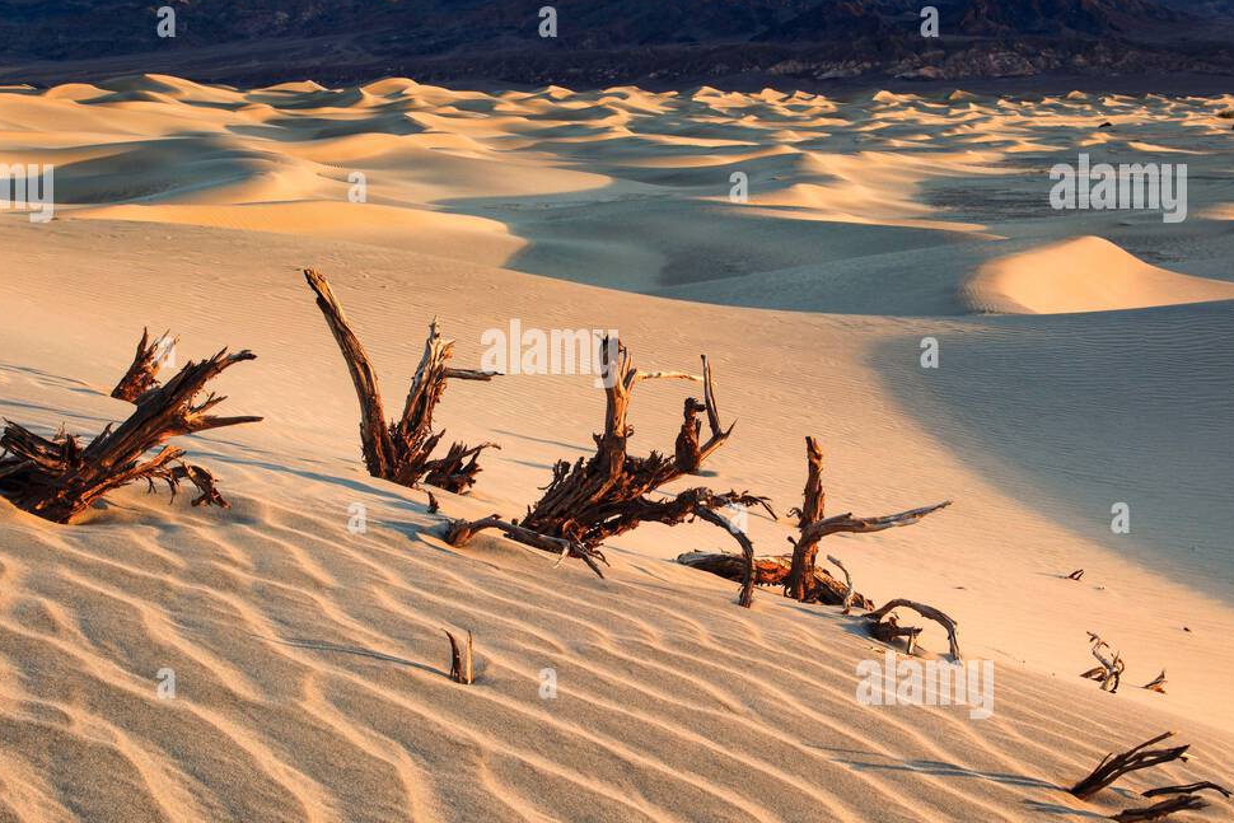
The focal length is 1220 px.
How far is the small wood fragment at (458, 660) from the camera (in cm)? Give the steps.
Edges: (454, 632), (461, 684)
Physical size ≈ 12.6 cm
Size in the image = √((461 − 454)² + (684 − 632)²) = 52 px
Depth = focal length × physical size ÷ size in the image = 1220 × 12.6 ÷ 52 = 295.6 cm
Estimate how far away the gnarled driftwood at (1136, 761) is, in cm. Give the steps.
Edges: (1067, 791), (1188, 744)
Physical size ≈ 31.3 cm
Size in the image = √((1188 − 1067)² + (791 − 744)²) = 130 px
Depth = focal length × physical size ÷ size in the image = 1220 × 31.3 ÷ 130 = 293.7 cm
